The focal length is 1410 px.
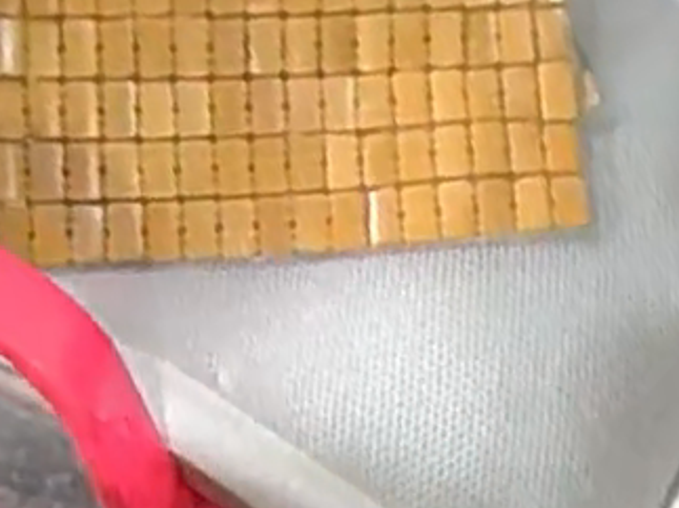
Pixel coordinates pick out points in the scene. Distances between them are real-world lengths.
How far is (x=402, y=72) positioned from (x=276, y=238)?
0.107 m

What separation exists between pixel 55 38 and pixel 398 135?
179mm

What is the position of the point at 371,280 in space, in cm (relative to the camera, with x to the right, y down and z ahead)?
(1.5, 1.3, 69.2)

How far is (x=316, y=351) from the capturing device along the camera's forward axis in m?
0.673

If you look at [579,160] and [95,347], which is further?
[579,160]

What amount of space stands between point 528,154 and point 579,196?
0.110ft

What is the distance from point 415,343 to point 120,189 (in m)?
0.165

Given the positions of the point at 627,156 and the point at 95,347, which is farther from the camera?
the point at 627,156

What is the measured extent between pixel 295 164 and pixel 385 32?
84 millimetres

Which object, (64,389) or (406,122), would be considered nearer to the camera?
(64,389)

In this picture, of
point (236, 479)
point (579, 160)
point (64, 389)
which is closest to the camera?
point (64, 389)

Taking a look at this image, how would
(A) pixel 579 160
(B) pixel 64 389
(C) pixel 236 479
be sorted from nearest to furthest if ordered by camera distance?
1. (B) pixel 64 389
2. (C) pixel 236 479
3. (A) pixel 579 160

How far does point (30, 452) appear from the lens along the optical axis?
3.333ft

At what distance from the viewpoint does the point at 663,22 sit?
776 mm

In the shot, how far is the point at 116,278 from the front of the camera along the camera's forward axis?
2.256ft

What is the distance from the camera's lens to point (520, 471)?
65.5 centimetres

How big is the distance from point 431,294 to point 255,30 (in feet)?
0.539

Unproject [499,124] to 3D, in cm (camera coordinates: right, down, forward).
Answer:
(8.1, -6.6, 71.7)

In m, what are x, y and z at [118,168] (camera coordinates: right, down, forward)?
(-0.110, -0.043, 0.701)

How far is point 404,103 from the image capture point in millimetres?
722

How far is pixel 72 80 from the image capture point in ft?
2.313

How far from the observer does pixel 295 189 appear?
0.715 meters

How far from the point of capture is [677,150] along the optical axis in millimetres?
725
